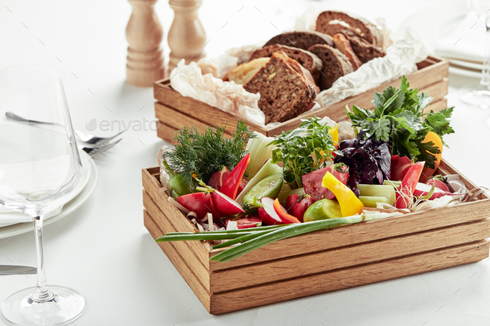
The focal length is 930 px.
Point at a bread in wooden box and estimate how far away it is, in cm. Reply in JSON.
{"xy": [280, 87], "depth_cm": 103.4}
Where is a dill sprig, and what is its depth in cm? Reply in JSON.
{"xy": [207, 151], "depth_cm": 81.2}
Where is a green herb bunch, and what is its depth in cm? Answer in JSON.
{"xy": [403, 122], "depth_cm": 83.0}
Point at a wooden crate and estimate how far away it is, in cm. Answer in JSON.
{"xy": [211, 116], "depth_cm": 99.3}
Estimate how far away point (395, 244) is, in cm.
77.6
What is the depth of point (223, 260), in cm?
71.7
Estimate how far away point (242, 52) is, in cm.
113.1
